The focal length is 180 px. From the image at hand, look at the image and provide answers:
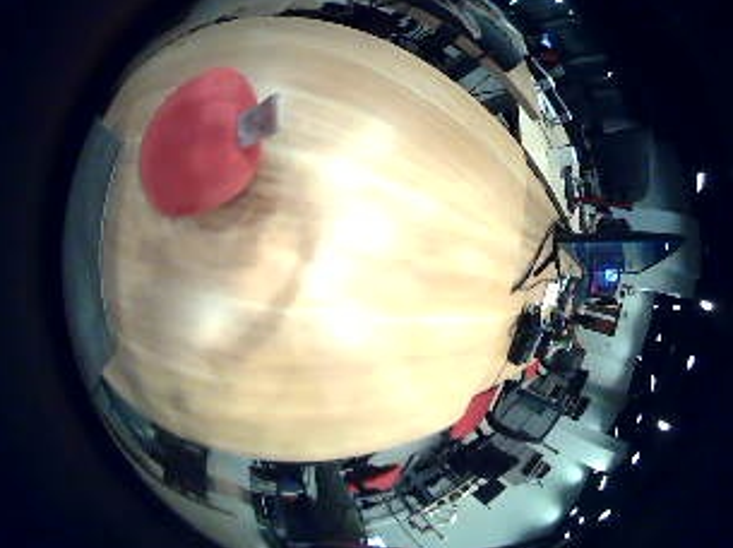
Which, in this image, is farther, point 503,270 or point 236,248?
point 503,270

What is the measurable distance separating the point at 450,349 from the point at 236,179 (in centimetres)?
36.9

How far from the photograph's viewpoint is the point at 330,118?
158 mm

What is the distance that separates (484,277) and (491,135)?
28.6cm

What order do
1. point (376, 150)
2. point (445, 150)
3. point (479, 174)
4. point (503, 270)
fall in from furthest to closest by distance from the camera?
point (503, 270) → point (479, 174) → point (445, 150) → point (376, 150)

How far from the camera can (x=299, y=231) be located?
0.18 m

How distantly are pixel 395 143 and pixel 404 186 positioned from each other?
59 mm

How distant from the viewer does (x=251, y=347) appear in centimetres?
18.3

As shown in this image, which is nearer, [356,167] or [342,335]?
[356,167]

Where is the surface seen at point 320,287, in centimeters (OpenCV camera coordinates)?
(-5.0, 1.5, 19.7)

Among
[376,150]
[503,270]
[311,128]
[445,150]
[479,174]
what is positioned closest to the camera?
[311,128]

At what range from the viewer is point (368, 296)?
21.7cm

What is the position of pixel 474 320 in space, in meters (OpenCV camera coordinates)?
(0.199, 0.093, 0.297)

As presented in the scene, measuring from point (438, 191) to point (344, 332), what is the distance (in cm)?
22.5

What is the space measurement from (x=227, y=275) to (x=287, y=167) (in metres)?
0.13

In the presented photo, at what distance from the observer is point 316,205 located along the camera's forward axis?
178 millimetres

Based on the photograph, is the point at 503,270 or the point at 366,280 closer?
the point at 366,280

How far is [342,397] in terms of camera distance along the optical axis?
23.4 centimetres

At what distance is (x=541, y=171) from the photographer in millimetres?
380

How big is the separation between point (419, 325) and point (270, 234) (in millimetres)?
223

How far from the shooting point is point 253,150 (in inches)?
4.30

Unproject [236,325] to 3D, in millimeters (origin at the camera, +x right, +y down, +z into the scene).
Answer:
(-144, 59, 174)

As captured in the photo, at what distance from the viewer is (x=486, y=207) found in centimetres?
25.8
